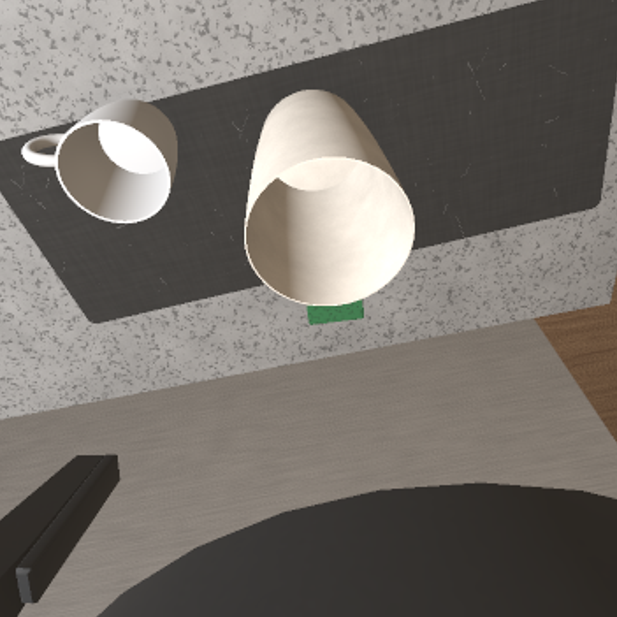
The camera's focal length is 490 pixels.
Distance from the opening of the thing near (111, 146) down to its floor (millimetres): 83 mm
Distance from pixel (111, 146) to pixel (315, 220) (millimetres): 205 mm
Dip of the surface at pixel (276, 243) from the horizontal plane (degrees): 89 degrees
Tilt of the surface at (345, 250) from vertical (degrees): 2 degrees
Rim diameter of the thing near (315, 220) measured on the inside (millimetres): 113 mm
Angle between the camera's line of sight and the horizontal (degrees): 51 degrees
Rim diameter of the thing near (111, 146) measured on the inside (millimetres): 84 mm
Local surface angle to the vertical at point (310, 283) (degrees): 0 degrees
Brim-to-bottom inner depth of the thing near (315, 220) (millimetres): 181 mm
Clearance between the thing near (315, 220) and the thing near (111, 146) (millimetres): 66 mm
